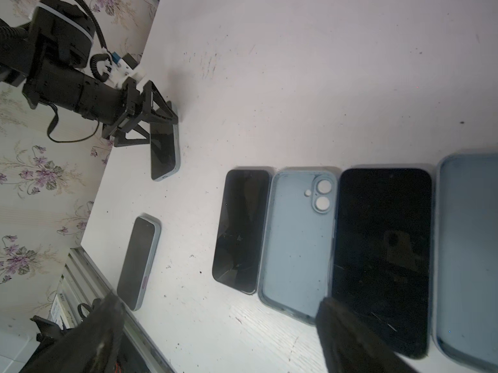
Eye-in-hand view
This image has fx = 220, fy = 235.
If only the left half of the picture were kept, would the phone near <382, 234> be cropped out?
Yes
For a grab at the centre of this view, which way should the robot correct to get the phone near <382, 234>, right or left?
Right
